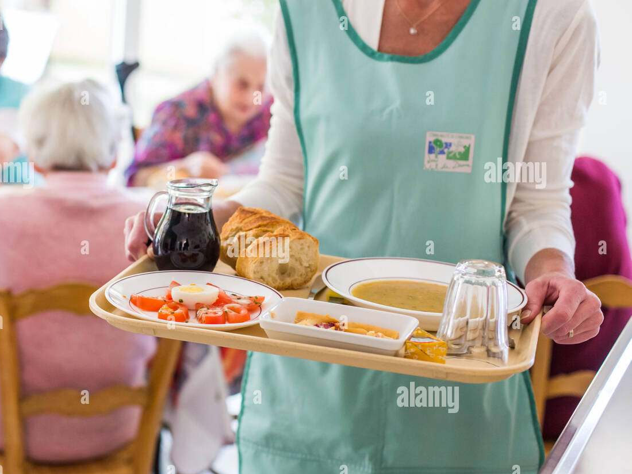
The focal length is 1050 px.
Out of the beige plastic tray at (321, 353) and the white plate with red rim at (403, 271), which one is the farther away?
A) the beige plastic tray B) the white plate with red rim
B)
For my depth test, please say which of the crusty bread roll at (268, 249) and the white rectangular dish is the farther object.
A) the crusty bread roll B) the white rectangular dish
A)
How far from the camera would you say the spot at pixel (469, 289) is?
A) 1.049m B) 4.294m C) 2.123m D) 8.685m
A)
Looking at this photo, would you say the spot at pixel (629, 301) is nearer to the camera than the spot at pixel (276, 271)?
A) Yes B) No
B)
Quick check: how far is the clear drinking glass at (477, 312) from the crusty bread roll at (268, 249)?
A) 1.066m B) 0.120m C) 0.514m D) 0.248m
D)
